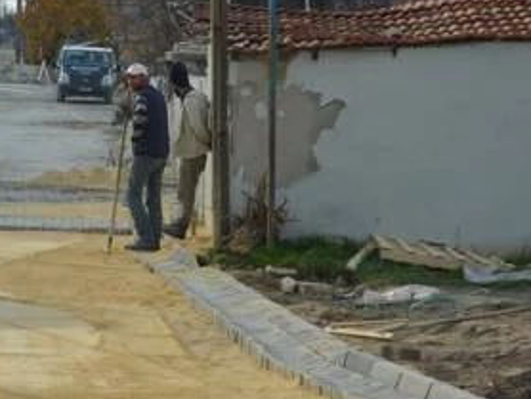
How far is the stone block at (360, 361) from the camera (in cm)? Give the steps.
Edges: (344, 356), (374, 367)
Real size: about 20.2 cm
Size in the image = sqrt((374 - 344)^2 + (367 - 356)^2) = 32 px
Focal length: about 1900 px
Distance from the camera = focal length * real size / size in the image = 1900 * 20.2 / 32 = 1199.4 cm
